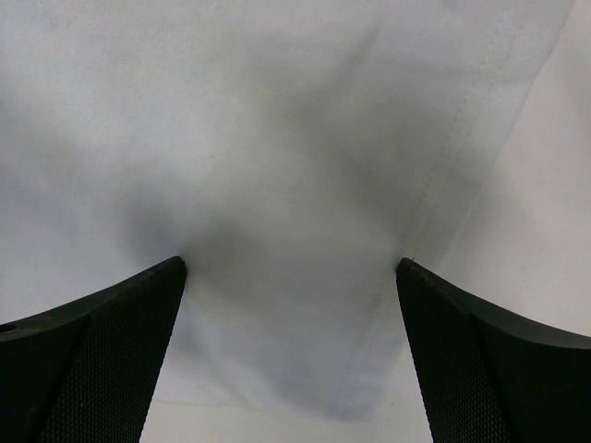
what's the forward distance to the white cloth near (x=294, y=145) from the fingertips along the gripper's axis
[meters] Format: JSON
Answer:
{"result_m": 0.021}
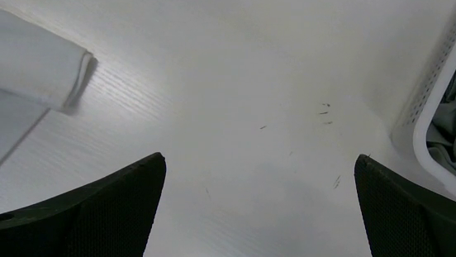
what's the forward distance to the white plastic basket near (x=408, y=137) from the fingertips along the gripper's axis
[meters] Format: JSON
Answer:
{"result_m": 0.136}
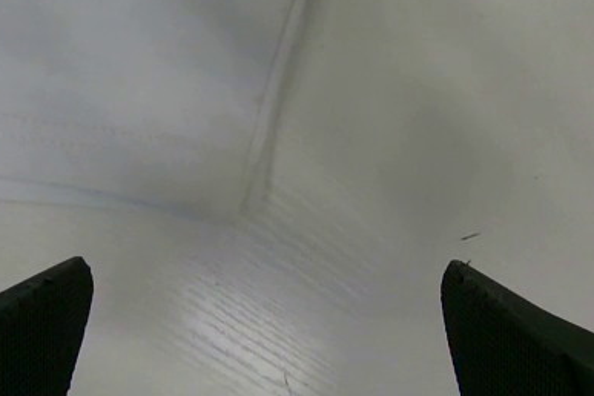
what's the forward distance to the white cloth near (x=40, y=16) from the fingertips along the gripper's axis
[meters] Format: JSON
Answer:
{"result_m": 0.081}
